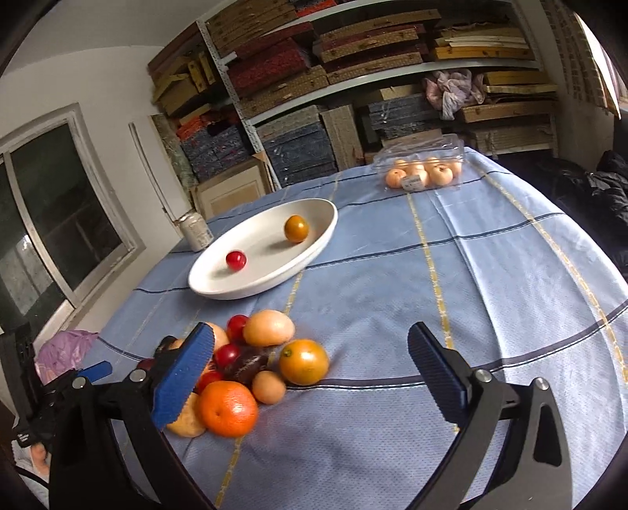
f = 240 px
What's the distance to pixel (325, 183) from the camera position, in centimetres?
59.3
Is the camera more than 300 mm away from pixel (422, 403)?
no
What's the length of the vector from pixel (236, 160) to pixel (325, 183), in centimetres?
118.4
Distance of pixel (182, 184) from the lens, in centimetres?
156.7
